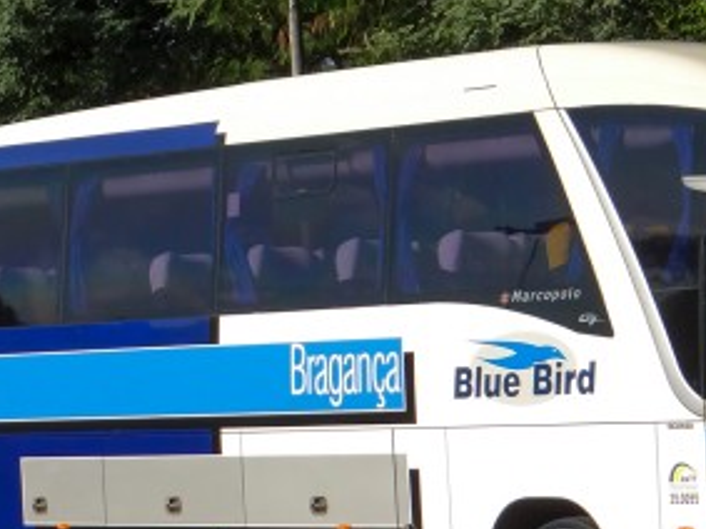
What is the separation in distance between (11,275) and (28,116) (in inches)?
541

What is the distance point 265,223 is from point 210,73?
16.1 metres

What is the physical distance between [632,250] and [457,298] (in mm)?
1327

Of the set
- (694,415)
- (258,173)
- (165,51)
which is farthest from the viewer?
(165,51)

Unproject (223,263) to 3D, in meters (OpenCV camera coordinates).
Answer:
(-0.79, -0.01, 17.82)

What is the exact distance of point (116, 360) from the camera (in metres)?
18.5

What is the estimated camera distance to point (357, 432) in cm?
1697

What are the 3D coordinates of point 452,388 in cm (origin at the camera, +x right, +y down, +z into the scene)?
(56, 69, 1646)

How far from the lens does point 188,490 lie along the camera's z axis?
18.1 m

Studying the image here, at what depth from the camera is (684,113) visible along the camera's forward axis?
15.4 metres

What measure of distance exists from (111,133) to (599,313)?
183 inches

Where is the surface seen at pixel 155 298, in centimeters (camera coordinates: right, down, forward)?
(-122, 21, 1824)

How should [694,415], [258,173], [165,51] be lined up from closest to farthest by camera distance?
[694,415]
[258,173]
[165,51]

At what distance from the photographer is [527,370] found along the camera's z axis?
16012mm

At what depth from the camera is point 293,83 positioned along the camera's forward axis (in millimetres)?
17890

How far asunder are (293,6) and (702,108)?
30.8 feet

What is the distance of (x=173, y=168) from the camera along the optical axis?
18442 millimetres

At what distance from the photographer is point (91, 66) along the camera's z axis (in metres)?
33.4

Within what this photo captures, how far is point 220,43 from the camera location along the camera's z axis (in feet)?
110

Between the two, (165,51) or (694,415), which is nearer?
(694,415)

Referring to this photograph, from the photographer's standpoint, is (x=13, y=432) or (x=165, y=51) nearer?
(x=13, y=432)

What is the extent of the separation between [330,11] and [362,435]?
8.68m

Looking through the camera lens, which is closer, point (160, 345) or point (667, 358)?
point (667, 358)
